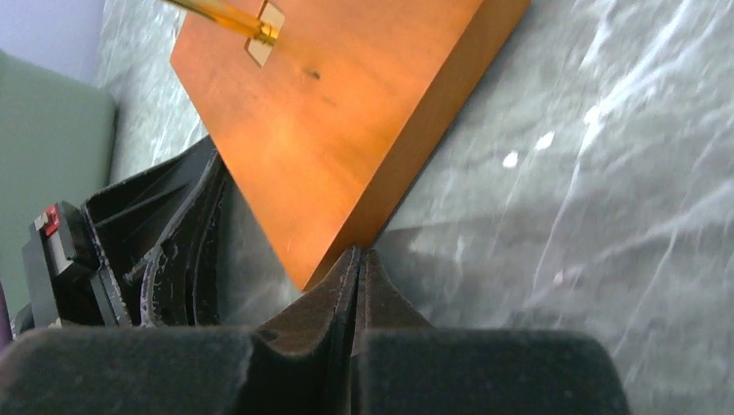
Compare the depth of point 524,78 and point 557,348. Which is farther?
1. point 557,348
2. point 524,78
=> 2.
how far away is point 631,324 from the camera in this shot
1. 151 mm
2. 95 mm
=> 2.
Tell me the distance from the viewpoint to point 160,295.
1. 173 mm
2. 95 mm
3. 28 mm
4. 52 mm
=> 1.
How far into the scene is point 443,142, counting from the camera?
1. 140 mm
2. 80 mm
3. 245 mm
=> 1.
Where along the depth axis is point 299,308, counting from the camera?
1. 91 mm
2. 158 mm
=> 1.
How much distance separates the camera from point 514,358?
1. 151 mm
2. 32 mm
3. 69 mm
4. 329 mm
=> 2.
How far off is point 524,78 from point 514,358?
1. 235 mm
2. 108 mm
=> 2.
